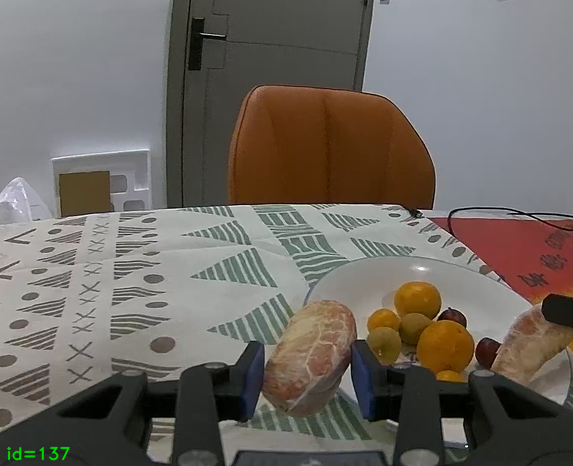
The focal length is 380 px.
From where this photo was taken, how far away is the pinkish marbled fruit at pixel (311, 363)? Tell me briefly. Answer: 12.5 cm from the camera.
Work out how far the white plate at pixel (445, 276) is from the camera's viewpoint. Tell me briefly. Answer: 32.3 cm from the camera.
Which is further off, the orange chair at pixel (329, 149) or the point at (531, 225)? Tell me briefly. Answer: the orange chair at pixel (329, 149)
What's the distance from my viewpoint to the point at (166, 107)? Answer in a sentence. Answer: It's roughly 151.1 cm from the lens.
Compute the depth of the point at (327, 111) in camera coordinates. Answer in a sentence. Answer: I'd say 80.1 cm.
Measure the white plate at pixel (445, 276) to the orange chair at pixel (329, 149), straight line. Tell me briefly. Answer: 53.6 cm
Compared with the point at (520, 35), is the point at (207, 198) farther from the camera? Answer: yes
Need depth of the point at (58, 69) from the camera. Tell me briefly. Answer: About 129.1 cm.
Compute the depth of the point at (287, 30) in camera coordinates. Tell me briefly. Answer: Around 150.4 cm.
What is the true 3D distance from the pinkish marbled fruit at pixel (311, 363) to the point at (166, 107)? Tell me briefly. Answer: Close to 159.4 cm.
